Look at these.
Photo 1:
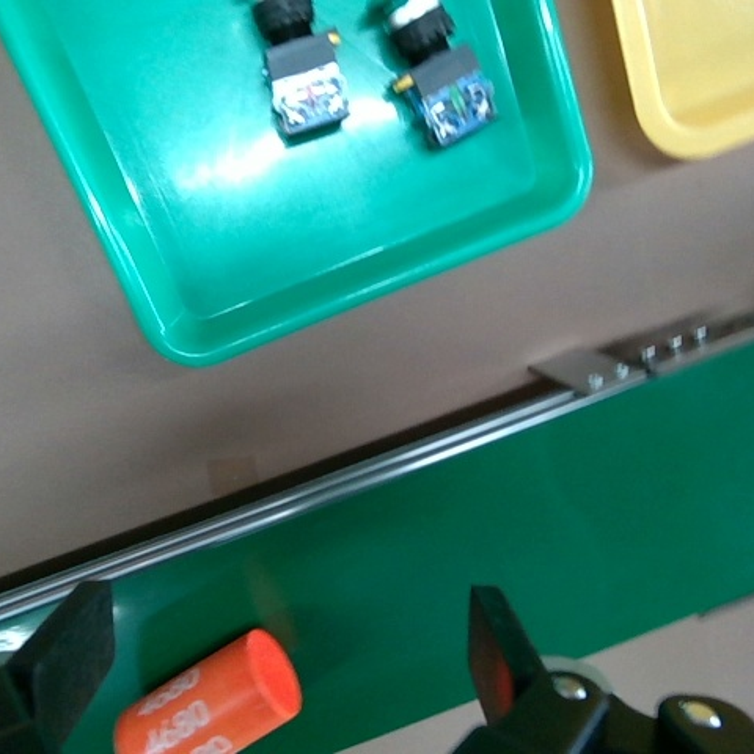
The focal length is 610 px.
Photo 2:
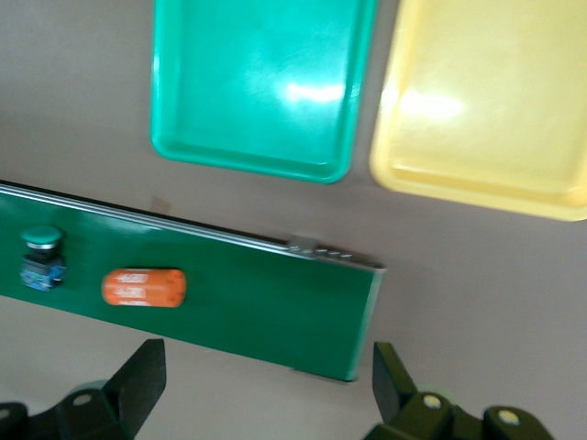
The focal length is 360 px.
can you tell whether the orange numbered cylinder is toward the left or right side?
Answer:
left
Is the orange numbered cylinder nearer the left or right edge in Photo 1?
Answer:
left
